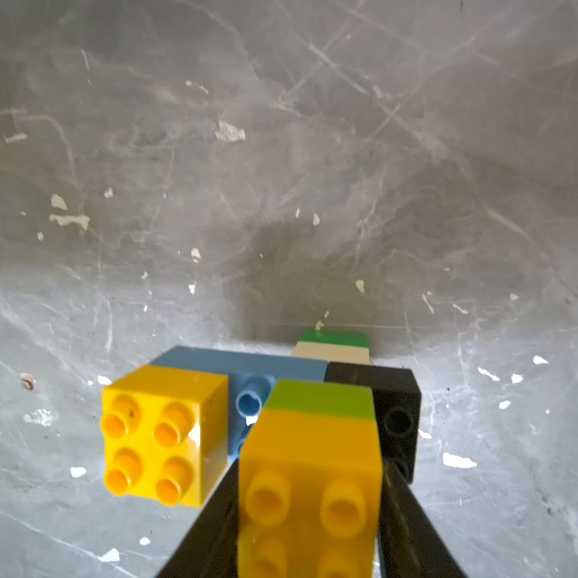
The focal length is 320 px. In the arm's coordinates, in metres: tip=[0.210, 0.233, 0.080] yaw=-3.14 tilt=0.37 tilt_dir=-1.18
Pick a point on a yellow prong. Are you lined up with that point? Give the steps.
Yellow prong: at (268, 498)
Going straight down, the gripper lands at: (310, 474)
Gap right in the image: about -0.006 m
Gap up in the image: about 0.010 m (as if seen from straight overhead; perspective puts the point's pixel below the landing spot)
Image right, in the arm's axes = (cos(yaw), sin(yaw)) = (cos(-3.14), sin(-3.14)) = (-1.000, -0.002)
Image up, in the arm's axes = (-sin(yaw), cos(yaw)) = (0.002, -1.000)
Move = gap right * image right + gap up * image up = -0.006 * (-1.000, -0.002) + 0.010 * (0.002, -1.000) = (0.006, -0.010) m
New position = tip + move = (0.210, 0.233) + (0.006, -0.010) = (0.216, 0.223) m
Distance to move = sqrt(0.006^2 + (-0.010)^2) = 0.012 m
Lined up (within 0.02 m)? 0.012 < 0.02, so yes
